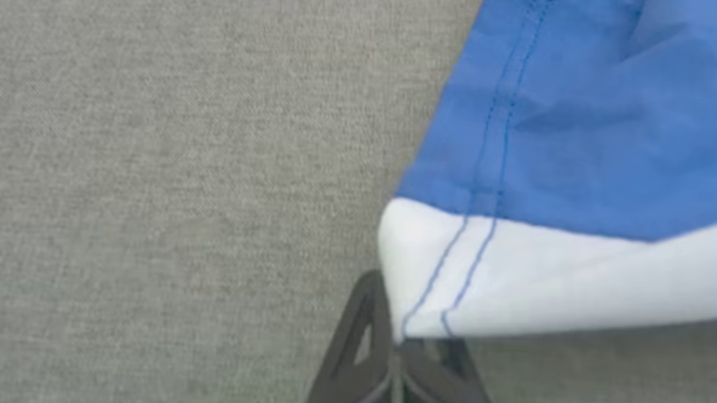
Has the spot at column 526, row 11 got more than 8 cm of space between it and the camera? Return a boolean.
true
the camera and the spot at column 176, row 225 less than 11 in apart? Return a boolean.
true
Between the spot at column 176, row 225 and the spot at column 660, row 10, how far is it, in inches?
5.7 in
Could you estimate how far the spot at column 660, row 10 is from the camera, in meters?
0.167 m
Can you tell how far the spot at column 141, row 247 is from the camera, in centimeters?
14.9 cm
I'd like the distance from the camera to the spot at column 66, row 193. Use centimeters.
15.8 cm
